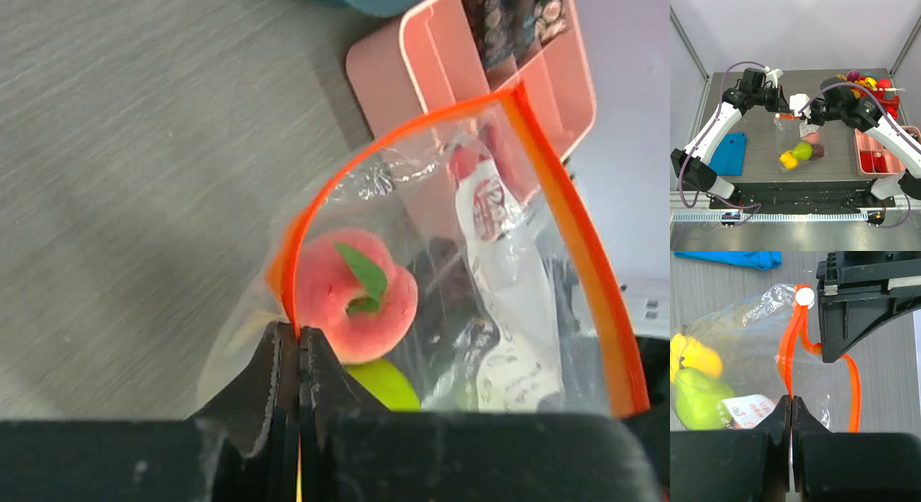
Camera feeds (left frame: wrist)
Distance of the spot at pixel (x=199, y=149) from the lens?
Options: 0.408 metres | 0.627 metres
0.408 metres
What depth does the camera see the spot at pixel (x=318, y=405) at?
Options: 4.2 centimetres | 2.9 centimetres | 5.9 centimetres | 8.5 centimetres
8.5 centimetres
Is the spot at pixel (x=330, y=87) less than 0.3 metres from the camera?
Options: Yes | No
No
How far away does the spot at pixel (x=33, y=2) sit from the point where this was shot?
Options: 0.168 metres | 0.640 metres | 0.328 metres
0.328 metres
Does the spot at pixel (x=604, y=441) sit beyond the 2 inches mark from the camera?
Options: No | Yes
No
